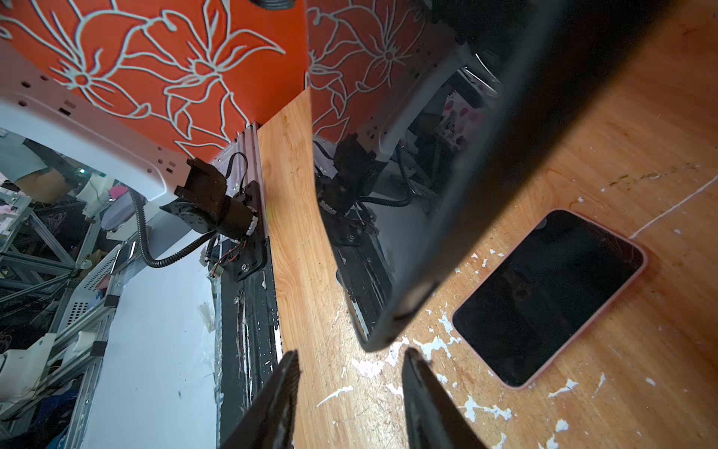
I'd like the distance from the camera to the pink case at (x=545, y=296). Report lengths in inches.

8.5 inches.

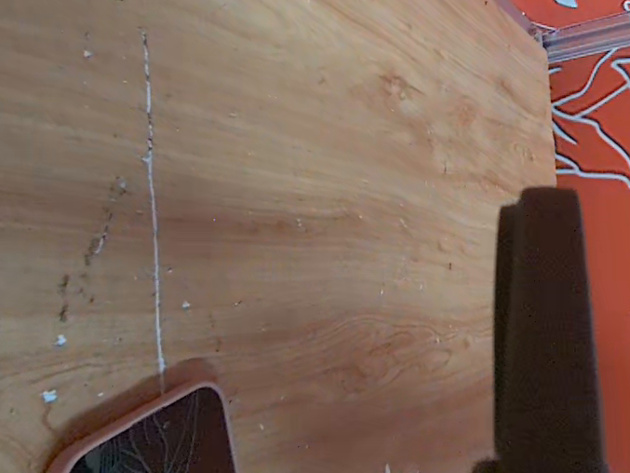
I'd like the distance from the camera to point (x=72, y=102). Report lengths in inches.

11.6 inches.

